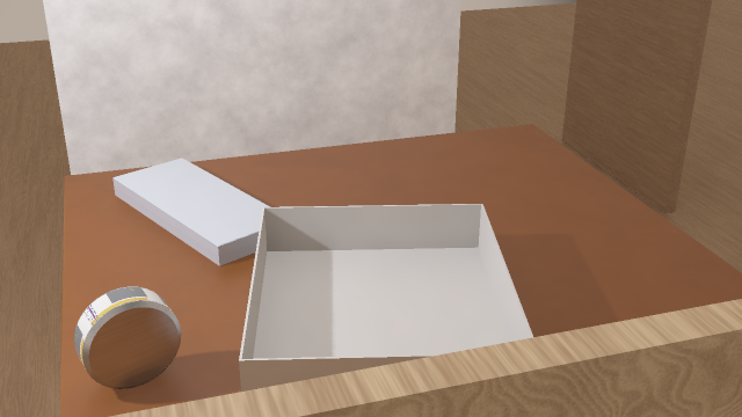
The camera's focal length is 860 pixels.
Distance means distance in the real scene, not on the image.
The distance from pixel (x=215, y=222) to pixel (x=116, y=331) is 28.1 cm.
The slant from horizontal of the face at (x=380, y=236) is 90 degrees.
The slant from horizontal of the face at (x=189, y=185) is 0 degrees.
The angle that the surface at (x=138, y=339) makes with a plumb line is 0 degrees.
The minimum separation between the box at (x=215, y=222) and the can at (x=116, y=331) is 16.6 cm.
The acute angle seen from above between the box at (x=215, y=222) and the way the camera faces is 42 degrees.
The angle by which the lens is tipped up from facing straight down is 64 degrees.
